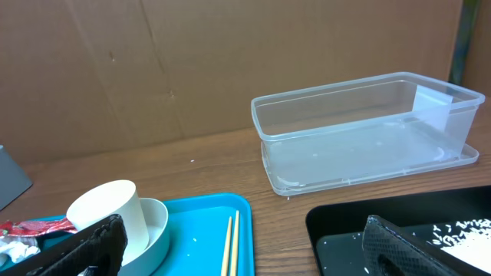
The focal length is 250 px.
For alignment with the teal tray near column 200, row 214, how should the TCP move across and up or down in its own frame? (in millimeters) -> left by 65 millimeters, down by 189 millimeters
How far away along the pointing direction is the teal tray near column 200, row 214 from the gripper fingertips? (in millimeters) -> 218 millimeters
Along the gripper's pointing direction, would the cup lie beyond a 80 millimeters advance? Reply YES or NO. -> YES
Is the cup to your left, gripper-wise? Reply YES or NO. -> YES
